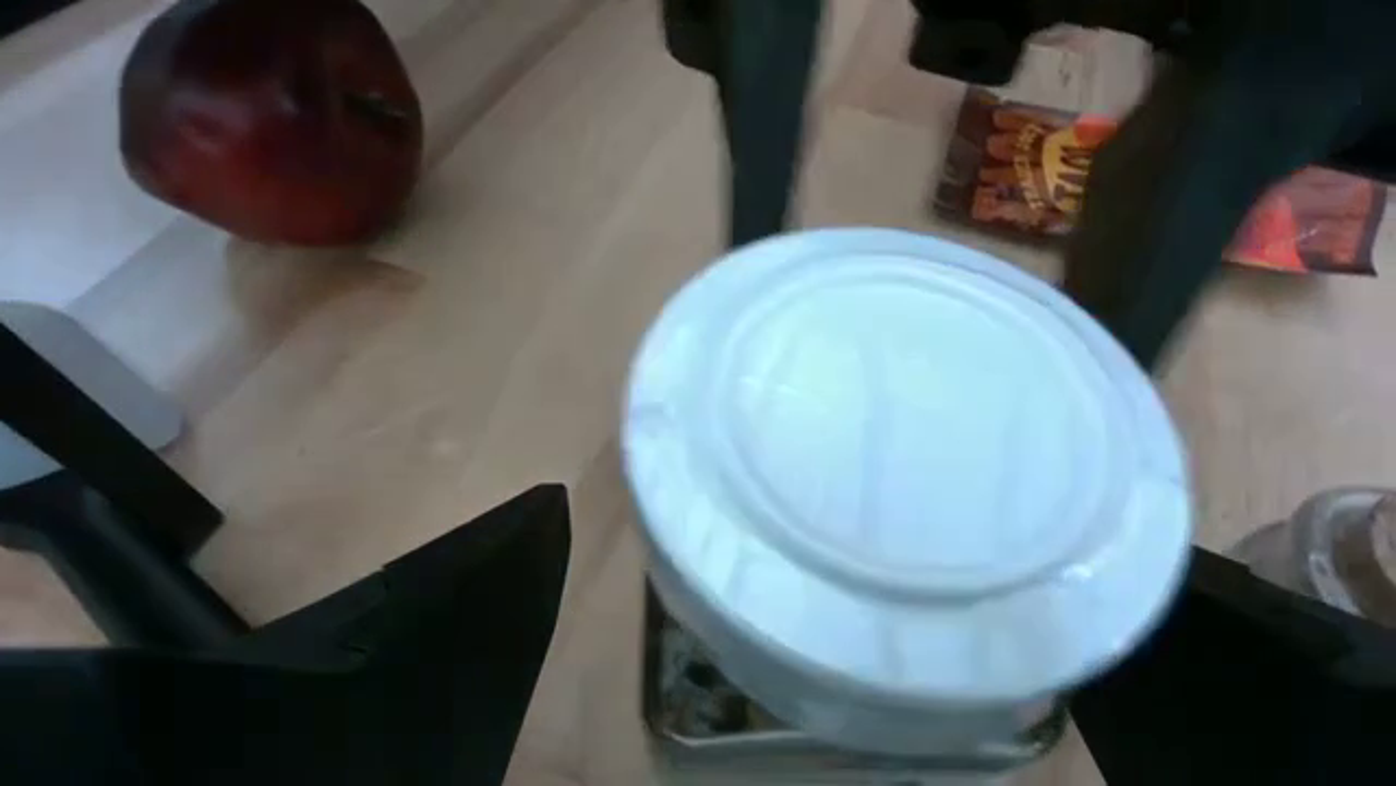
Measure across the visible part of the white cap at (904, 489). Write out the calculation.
Actual size: about 4.7 cm
Edge pixels: (732, 254), (1057, 698)
Apparent size = sqrt((1057 - 732)^2 + (698 - 254)^2) = 550 px
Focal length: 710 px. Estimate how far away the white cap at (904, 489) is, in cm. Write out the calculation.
Depth = focal length * actual size / apparent size = 710 * 4.7 / 550 = 6.1 cm
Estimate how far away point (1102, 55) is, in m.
0.32
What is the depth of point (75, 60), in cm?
27.5
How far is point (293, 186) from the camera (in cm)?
18.3
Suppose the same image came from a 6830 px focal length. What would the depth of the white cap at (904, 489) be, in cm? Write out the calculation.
Depth = focal length * actual size / apparent size = 6830 * 4.7 / 550 = 58.4 cm
